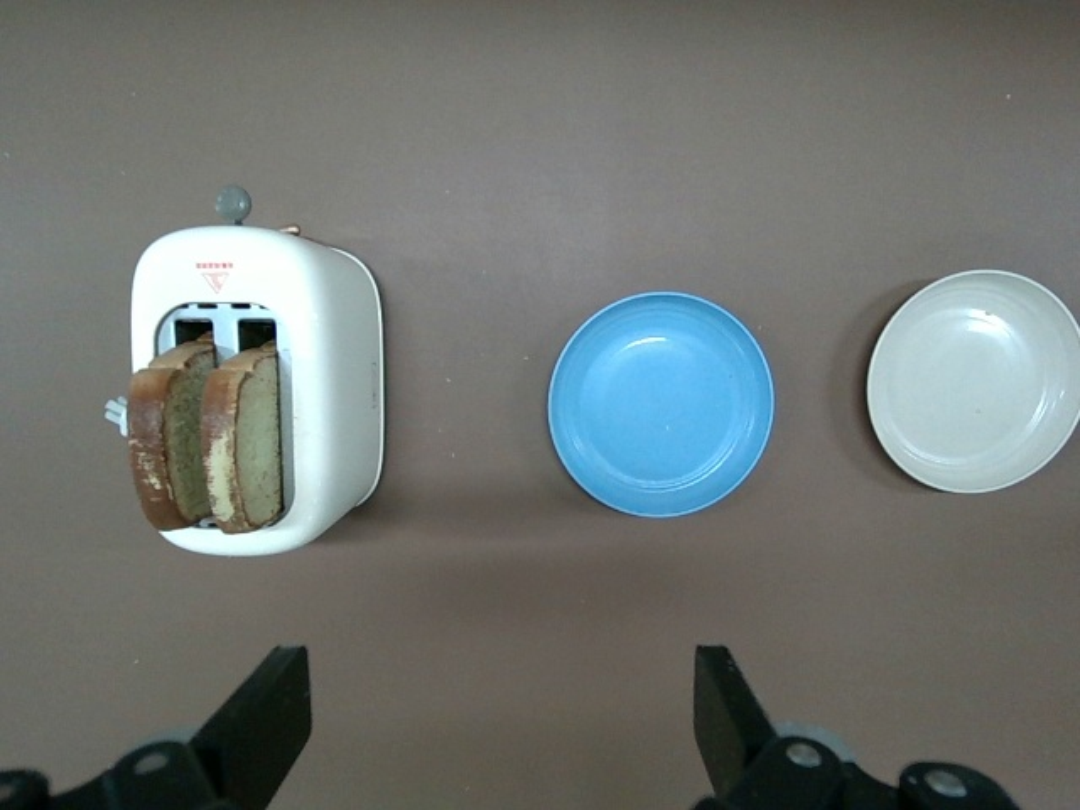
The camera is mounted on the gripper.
**Question:** Farther one, the blue plate at (662, 402) or the white toaster?
**Answer:** blue plate

**Question:** Could you tell me the width of the blue plate at (662, 402)? [cm]
**Answer:** 20.1

**Question:** what is distance of the beige plate at (974, 382) to the camera
[cm]
**Answer:** 59.3

